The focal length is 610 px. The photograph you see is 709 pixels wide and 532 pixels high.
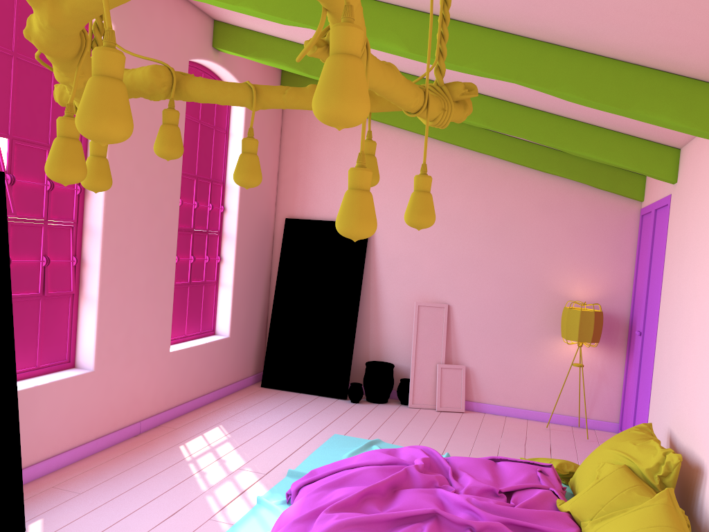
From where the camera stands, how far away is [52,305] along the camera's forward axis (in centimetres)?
489

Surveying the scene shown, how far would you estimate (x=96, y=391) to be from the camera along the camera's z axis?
16.9 feet

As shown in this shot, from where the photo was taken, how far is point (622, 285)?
7.02 meters

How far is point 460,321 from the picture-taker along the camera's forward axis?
7560mm

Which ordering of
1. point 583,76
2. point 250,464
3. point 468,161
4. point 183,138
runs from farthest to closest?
point 468,161
point 183,138
point 250,464
point 583,76

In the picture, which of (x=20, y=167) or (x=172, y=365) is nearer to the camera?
(x=20, y=167)

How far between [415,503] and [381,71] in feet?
9.25

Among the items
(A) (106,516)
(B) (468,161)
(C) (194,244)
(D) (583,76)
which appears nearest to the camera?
(D) (583,76)

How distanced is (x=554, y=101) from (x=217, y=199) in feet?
12.9

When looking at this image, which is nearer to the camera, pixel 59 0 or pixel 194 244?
pixel 59 0

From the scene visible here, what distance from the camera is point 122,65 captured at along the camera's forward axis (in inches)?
45.0

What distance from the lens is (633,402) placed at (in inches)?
246

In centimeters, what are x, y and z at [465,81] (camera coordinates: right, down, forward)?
(97, -167, 534)

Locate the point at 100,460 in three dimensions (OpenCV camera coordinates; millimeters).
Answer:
(-2076, 1531, 5024)

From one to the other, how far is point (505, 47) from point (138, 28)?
10.6 feet

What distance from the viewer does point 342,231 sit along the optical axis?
146cm

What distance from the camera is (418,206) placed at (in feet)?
6.36

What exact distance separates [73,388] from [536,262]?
16.8 ft

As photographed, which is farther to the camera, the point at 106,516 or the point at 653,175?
the point at 653,175

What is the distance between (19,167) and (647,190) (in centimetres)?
600

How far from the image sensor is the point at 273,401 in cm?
725

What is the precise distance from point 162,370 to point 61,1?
16.9ft

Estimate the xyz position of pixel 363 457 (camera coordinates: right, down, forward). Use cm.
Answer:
(6, 136, 453)
